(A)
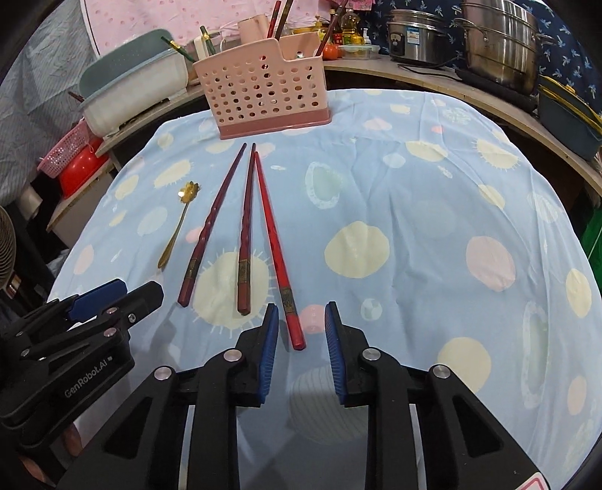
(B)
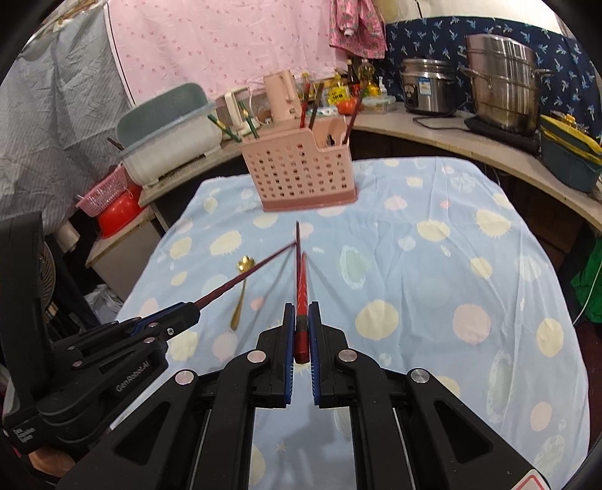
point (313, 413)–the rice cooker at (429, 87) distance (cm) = 105.4
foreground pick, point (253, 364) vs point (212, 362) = point (253, 364)
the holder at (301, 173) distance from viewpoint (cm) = 37.9
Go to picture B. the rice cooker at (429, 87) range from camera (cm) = 64.9
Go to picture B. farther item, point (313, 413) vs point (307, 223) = point (307, 223)
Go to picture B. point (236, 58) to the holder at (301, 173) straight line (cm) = 92.9
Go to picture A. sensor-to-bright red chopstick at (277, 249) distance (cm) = 17.0
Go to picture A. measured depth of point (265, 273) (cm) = 16.2
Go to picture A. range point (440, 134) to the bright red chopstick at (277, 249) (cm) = 26.3
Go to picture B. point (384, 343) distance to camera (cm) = 20.8
